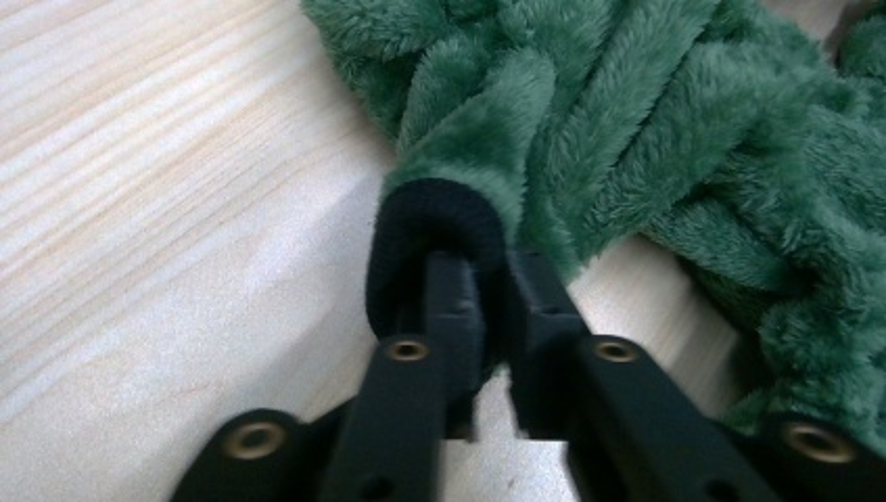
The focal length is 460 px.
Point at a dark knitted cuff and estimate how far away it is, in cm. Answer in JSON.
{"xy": [437, 216], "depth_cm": 8.7}
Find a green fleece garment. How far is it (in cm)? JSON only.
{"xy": [659, 120], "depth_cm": 10.2}
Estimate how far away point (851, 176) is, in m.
0.113
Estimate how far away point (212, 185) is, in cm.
12.0
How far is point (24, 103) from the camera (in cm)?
12.0
